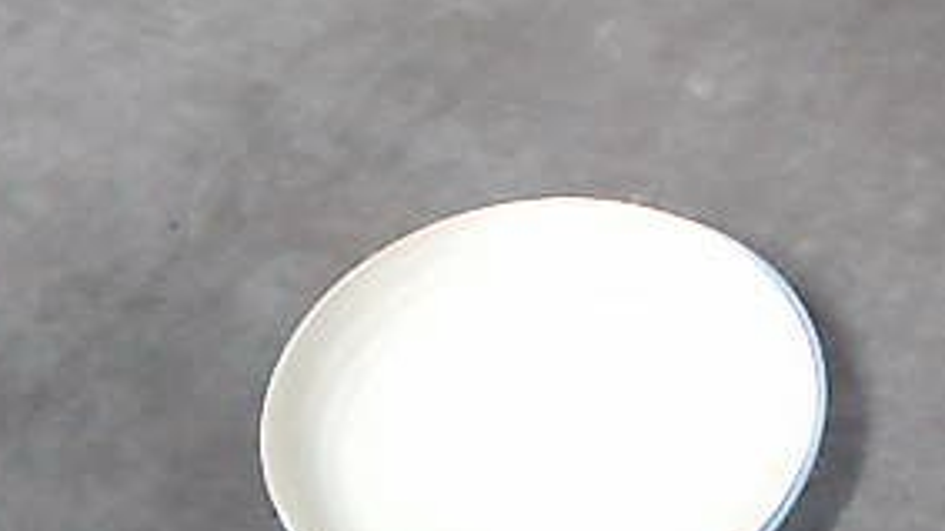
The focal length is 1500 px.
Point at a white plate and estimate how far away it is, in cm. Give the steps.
Location: (545, 419)
Edge pixels: (262, 424), (823, 424)
Size in pixels = 823 - 262 = 561 px
Physical size ≈ 21.1 cm
Depth = focal length · physical size / size in pixels = 1500 · 21.1 / 561 = 56.4 cm
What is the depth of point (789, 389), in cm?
54.3
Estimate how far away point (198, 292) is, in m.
0.66
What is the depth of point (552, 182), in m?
0.65
